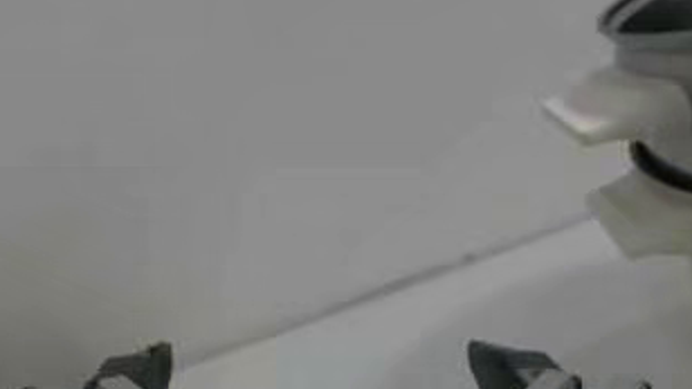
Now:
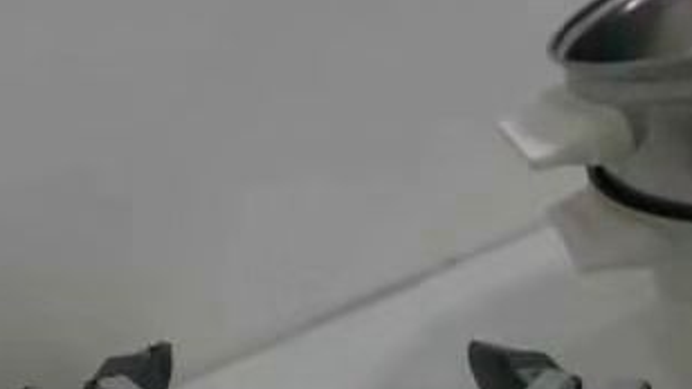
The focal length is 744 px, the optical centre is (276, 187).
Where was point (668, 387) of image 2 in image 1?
[691, 386]
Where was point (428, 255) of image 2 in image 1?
[445, 249]
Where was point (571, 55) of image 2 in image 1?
[624, 29]
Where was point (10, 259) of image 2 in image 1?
[18, 230]
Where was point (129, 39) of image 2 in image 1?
[153, 10]
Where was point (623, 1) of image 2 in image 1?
out of view
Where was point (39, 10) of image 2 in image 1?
out of view
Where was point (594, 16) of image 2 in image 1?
out of view
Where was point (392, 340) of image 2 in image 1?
[406, 333]
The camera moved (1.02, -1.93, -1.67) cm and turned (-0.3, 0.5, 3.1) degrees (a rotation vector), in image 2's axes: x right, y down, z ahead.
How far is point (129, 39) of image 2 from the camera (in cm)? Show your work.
Same point in image 1: (153, 10)
Lens distortion: small
Without the rotation = (153, 10) rotated by (0.3, -0.5, -3.1) degrees = (137, 13)
Disparity in y = 13 - 39 = -26 px
Pixels from centre = 13 - 187 = -174 px
Depth = (focal length * move down - pixels from centre * move ahead) / disparity = (744 * (-1.93) - (-174) * (-1.67)) / (-26) = (-1435.92 - 290.58) / (-26) = -1726.5 / (-26) = 66.4 cm
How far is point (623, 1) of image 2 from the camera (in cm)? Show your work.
Same point in image 1: out of view, so can't triangulate
Estimated depth: about 43.9 cm
